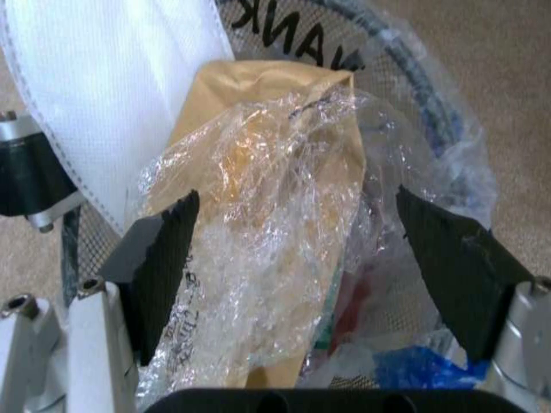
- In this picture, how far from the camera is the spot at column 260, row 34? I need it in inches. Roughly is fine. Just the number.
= 9
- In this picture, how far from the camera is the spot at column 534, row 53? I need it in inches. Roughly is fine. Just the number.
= 21
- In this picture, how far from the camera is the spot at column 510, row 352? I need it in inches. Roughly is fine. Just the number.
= 3
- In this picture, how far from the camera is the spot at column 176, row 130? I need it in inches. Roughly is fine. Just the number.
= 7
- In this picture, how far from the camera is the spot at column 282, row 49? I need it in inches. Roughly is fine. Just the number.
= 9
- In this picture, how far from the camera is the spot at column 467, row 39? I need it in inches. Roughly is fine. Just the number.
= 22
